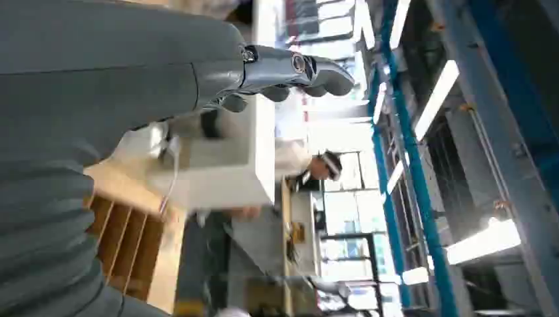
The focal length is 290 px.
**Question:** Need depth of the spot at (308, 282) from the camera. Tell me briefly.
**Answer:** From the lens, the spot at (308, 282) is about 196.9 cm away.

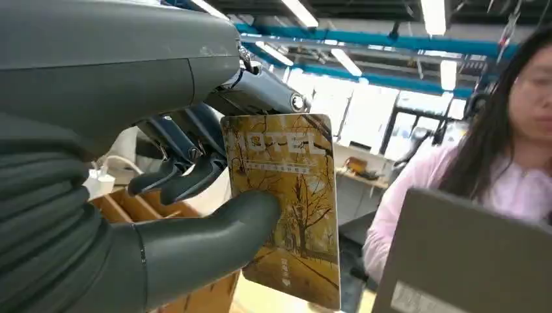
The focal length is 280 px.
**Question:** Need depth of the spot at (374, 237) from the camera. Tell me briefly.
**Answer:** From the lens, the spot at (374, 237) is about 64.6 cm away.

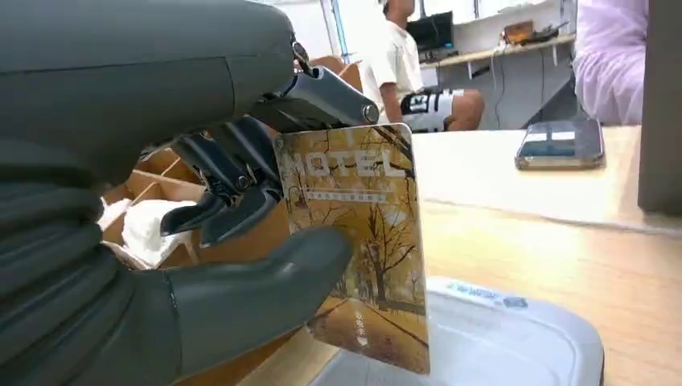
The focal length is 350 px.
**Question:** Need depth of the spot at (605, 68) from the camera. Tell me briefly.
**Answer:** From the lens, the spot at (605, 68) is about 46.7 cm away.

